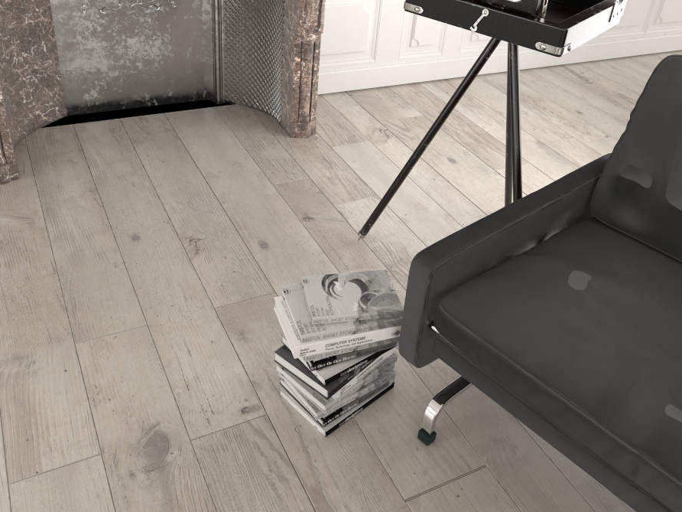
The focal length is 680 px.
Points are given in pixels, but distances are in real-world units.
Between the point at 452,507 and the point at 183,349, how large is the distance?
91 centimetres

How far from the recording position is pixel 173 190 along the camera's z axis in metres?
2.83

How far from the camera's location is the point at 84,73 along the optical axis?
3.21 m

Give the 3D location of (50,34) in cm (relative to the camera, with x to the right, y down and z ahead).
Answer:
(-132, -101, 303)

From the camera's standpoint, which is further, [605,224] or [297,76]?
[297,76]

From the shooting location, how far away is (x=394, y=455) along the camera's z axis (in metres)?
1.86

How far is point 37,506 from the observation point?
1.67 m

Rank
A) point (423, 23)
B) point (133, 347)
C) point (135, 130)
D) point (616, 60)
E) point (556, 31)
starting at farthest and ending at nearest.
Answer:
point (616, 60) > point (423, 23) > point (135, 130) > point (133, 347) > point (556, 31)

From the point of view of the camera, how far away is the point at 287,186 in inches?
115

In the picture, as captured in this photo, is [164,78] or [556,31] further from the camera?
[164,78]

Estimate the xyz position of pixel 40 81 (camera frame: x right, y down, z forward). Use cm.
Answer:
(-138, -80, 308)

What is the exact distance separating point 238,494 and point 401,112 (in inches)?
94.8

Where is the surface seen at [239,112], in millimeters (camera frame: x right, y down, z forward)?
(-525, -741, 3469)

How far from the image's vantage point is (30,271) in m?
2.35

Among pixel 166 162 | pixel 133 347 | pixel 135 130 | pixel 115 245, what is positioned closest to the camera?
pixel 133 347

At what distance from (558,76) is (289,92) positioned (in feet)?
6.60

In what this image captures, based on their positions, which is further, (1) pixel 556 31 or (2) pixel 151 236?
(2) pixel 151 236

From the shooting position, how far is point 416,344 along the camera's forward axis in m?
1.72

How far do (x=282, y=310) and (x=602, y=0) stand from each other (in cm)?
138

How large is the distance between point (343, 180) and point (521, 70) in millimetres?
1968

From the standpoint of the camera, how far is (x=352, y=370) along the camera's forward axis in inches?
71.8

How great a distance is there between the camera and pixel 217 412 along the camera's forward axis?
1.93 metres

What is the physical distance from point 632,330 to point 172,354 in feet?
4.27
